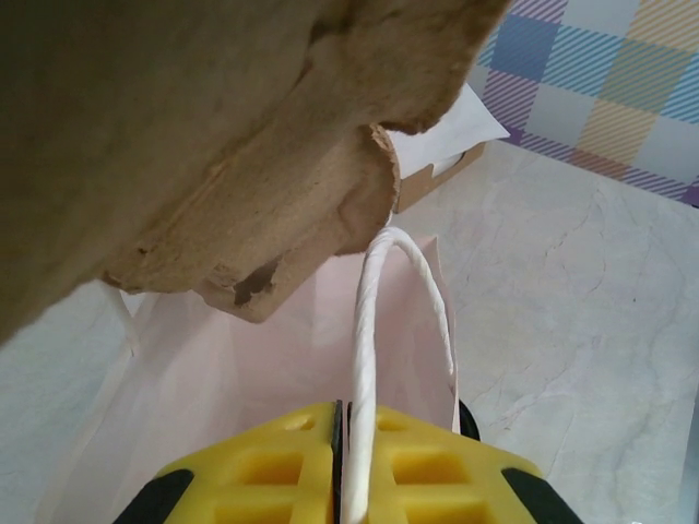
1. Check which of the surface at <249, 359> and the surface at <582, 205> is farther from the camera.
The surface at <582, 205> is further.
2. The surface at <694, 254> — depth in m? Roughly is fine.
Around 0.53 m.
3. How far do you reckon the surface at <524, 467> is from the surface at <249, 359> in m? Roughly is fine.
0.38 m
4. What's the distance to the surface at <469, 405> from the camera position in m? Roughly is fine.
Somewhere near 0.41 m.
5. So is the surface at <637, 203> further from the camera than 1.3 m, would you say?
Nope
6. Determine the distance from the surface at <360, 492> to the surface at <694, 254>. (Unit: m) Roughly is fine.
It's about 0.65 m.
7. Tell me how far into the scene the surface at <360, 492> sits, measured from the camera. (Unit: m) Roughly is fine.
About 0.06 m.
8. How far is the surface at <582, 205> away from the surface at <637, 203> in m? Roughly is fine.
roughly 0.08 m
